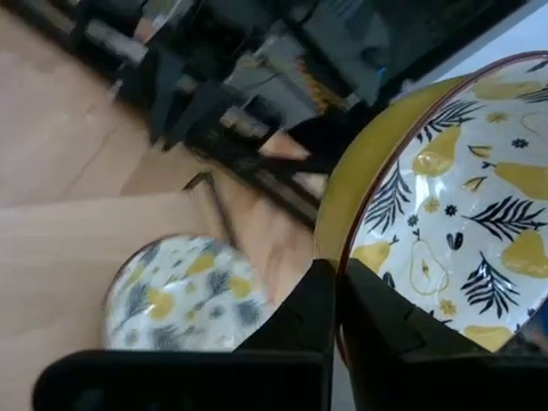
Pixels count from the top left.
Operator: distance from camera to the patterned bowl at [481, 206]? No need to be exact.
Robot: approx. 16 cm
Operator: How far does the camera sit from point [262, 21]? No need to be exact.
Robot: approx. 31 cm
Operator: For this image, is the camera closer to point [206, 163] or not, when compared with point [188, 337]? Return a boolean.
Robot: false
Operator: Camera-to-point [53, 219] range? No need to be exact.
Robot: approx. 26 cm
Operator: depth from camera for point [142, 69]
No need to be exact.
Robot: approx. 31 cm
